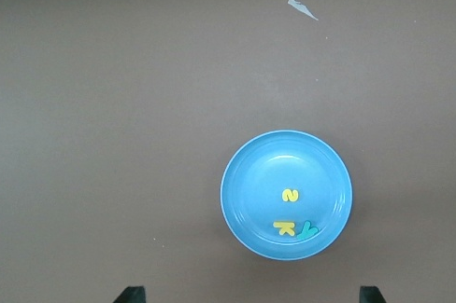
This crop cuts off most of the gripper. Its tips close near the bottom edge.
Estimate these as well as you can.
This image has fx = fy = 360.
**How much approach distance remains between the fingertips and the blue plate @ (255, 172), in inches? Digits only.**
15.7

